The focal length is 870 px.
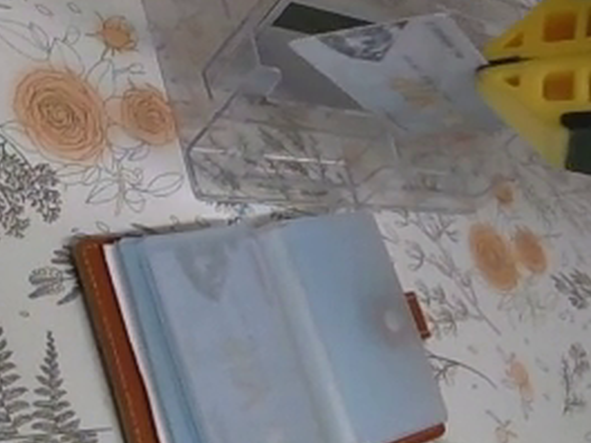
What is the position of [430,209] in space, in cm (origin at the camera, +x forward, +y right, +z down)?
(46.2, 6.9, -0.7)

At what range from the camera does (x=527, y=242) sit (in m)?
0.518

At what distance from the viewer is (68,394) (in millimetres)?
275

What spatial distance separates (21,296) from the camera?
0.278m

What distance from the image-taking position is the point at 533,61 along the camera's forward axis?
0.908 ft

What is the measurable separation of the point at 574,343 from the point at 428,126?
16.5 centimetres

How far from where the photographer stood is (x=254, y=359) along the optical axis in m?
0.319

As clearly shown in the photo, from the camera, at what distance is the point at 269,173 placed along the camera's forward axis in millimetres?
388

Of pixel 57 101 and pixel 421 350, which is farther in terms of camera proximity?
pixel 421 350

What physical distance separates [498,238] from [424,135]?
9.2 centimetres

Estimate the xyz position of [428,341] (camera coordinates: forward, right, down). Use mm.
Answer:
(416, 61, 56)

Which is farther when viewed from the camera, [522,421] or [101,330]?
[522,421]

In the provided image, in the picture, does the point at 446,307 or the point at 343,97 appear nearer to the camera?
the point at 343,97

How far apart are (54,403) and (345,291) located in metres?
0.134

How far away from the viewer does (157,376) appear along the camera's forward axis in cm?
28.9

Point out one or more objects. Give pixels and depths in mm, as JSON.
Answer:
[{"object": "card holder", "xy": [258, 368], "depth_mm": 318}]

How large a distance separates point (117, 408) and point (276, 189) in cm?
13.5

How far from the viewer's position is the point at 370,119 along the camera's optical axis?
0.408 metres
